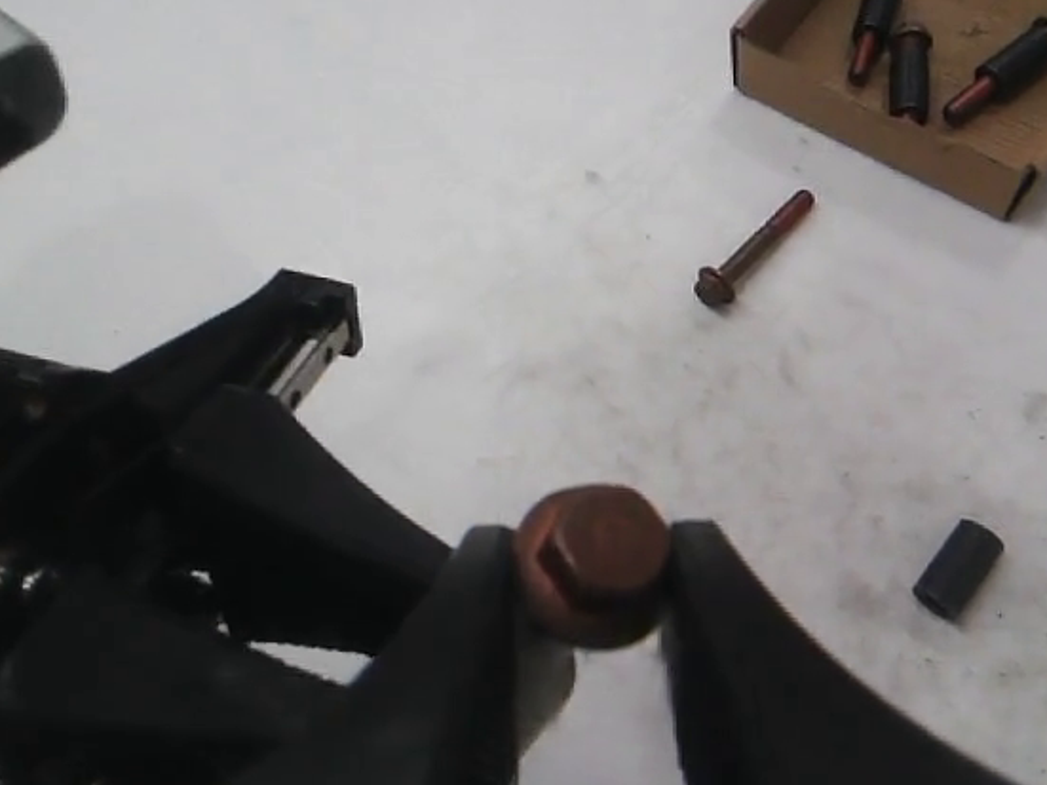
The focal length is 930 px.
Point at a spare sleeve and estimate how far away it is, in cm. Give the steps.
Location: (958, 569)
Edges: (931, 611), (986, 527)
Span in the image = √((986 - 931)² + (611 - 527)²) = 100 px
Real span ≈ 3.7 cm
Distance from the camera = focal length × real span / span in the image = 930 × 3.7 / 100 = 34.4 cm
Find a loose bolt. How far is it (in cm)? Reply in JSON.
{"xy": [753, 246], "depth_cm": 41.9}
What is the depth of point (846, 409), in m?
0.390
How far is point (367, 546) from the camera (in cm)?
16.1
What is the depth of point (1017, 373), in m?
0.387
